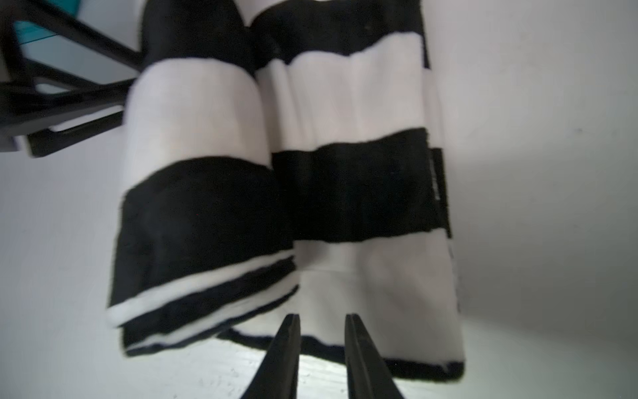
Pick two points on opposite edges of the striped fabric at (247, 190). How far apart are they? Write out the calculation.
Physical size ~ 18.5 cm
Endpoints: (123, 190), (445, 190)
Size in the image = 445 - 123 = 322 px
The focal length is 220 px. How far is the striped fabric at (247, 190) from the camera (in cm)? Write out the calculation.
Depth = focal length * physical size / size in the image = 220 * 18.5 / 322 = 12.6 cm
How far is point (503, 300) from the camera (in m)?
0.134
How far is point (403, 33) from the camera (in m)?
0.149
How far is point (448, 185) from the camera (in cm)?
15.0
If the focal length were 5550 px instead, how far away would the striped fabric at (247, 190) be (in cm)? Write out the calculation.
Depth = focal length * physical size / size in the image = 5550 * 18.5 / 322 = 318.9 cm
